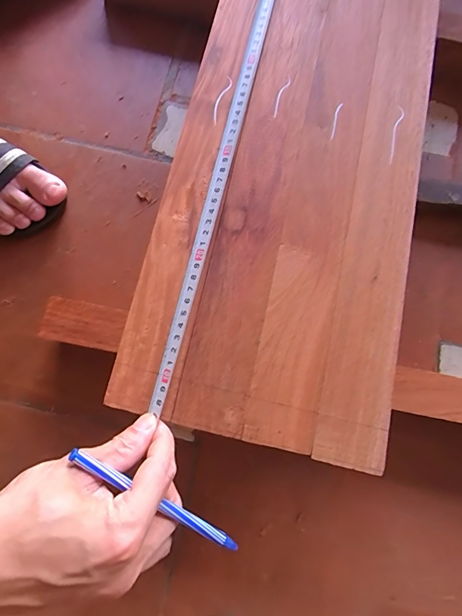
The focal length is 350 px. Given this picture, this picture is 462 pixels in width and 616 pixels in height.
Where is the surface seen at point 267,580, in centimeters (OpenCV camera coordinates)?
(3.3, 25.2, 38.0)

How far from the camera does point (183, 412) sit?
0.940 feet

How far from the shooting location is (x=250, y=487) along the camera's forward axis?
384 mm

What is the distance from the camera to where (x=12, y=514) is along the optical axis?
0.204 meters

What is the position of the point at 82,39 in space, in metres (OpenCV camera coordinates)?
(-0.199, -0.360, 0.420)

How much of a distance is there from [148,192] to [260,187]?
0.551ft

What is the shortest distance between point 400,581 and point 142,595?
9.62 inches

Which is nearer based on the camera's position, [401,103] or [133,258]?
[401,103]

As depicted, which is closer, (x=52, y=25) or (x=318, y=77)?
(x=318, y=77)

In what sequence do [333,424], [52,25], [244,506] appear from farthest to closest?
[52,25], [244,506], [333,424]

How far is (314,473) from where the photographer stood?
0.385 metres

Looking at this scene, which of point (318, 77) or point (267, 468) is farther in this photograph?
point (267, 468)

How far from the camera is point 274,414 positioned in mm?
289

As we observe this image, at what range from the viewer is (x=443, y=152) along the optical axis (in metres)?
0.424

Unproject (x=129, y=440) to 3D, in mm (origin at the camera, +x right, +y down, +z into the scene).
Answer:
(-72, 89, 263)

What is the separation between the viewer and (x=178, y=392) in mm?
288

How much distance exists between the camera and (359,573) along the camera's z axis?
1.254 ft

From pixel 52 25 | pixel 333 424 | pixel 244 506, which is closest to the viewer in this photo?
pixel 333 424

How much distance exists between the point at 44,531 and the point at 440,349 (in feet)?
1.277

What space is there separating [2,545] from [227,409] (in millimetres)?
152

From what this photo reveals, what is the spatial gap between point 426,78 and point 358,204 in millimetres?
147

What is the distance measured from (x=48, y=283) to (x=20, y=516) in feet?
0.817

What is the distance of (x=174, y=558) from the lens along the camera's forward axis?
1.254 ft
